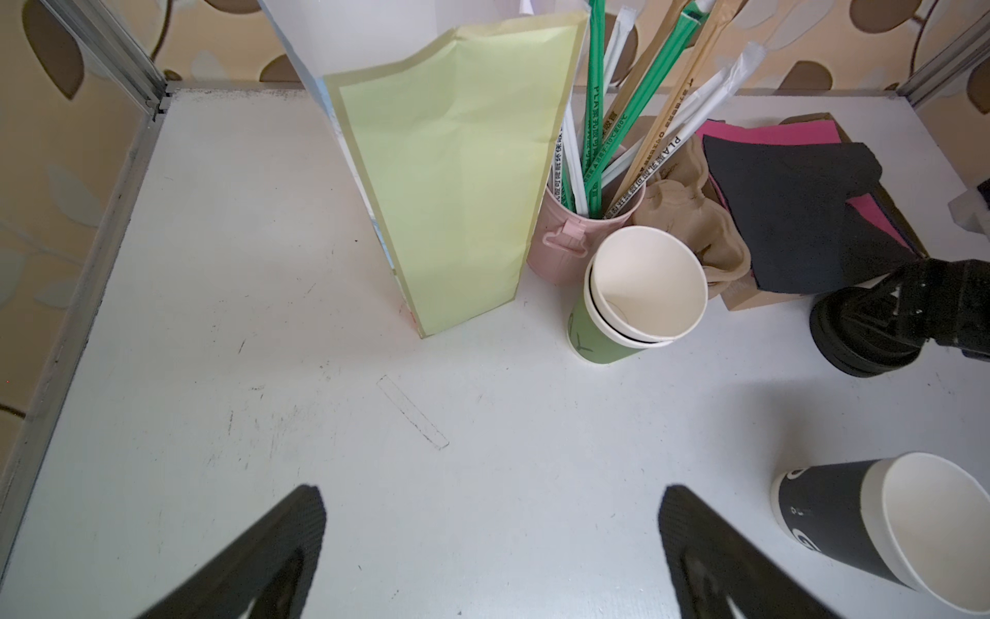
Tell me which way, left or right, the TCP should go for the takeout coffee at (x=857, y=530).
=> right
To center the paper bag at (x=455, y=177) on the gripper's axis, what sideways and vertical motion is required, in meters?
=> left 0.018; up 0.065
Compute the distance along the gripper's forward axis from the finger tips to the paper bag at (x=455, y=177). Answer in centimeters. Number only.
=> 13.2
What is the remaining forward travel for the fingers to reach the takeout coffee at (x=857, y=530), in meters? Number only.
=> 0.091
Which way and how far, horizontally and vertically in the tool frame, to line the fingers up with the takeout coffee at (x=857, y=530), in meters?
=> right 0.263; down 0.156
